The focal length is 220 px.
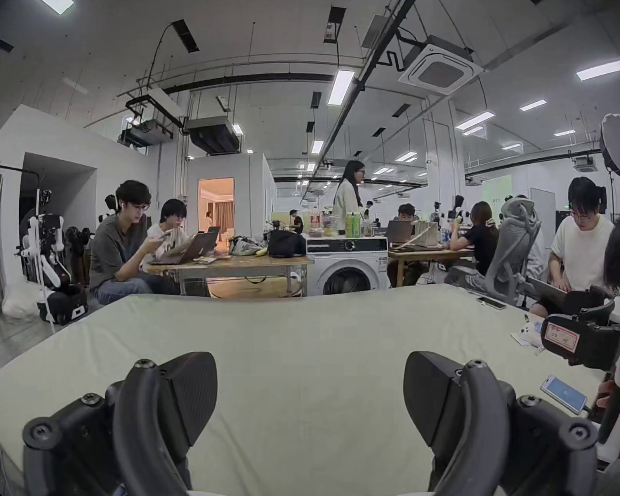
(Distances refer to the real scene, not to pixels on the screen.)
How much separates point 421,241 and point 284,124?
7950mm

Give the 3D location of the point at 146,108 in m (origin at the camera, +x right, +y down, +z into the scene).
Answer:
(-3.954, -3.438, 3.690)

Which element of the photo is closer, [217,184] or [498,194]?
[498,194]

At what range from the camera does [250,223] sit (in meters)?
6.24

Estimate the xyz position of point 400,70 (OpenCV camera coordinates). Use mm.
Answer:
(1492, -2937, 2673)

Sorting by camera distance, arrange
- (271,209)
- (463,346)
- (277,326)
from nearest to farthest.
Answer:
(463,346), (277,326), (271,209)

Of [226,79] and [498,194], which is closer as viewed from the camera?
[226,79]

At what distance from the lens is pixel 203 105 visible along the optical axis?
5642 millimetres

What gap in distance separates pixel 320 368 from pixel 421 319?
49.7 centimetres

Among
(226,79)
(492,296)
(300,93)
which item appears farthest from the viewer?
(300,93)

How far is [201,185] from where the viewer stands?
5.95 metres

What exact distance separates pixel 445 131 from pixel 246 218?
6868 mm

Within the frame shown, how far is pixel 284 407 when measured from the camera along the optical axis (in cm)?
37.8

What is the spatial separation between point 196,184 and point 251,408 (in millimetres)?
6699

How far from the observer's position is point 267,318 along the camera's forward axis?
0.86 meters

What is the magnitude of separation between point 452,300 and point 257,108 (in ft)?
26.38

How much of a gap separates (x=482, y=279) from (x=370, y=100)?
7279 mm

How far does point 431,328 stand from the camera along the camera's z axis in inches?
27.53

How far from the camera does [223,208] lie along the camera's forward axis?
6.16m

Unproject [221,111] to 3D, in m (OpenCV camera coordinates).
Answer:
(-3.051, -4.780, 6.389)

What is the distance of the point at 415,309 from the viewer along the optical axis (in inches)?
35.31

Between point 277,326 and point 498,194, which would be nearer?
point 277,326

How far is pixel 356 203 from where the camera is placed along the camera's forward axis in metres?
2.00
